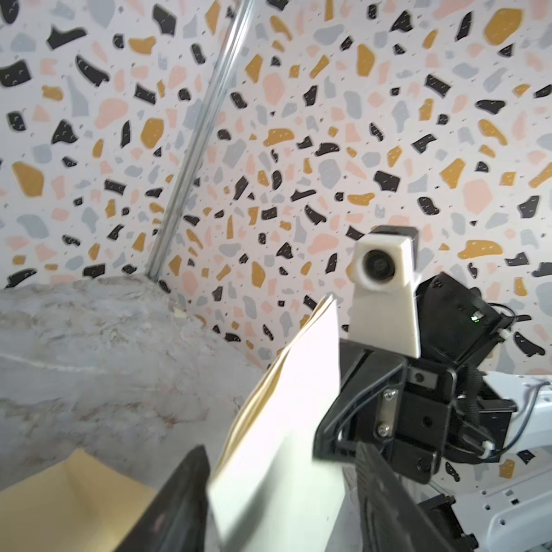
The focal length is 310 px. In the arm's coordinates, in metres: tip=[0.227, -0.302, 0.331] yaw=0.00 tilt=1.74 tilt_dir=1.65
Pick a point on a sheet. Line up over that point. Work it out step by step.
Sheet: at (289, 410)
Where the gripper would land: (264, 501)
Offset right in the picture ≈ 0.000 m
Offset up in the picture ≈ 0.021 m
Picture right, in the arm's axes = (cos(yaw), sin(yaw)) = (cos(0.00), sin(0.00)) = (1.000, 0.000)
Picture up, in the arm's axes = (-sin(yaw), cos(yaw)) = (0.000, 1.000)
Move = offset right × picture right + offset up × picture up = 0.000 × (1.000, 0.000) + 0.021 × (0.000, 1.000) = (0.000, 0.021) m
Goal = tip + move = (0.227, -0.302) + (0.000, 0.021) = (0.227, -0.281) m
Distance to move = √(0.000² + 0.021²) = 0.021 m
Already lined up (within 0.02 m)? 0.021 ≥ 0.02, so no
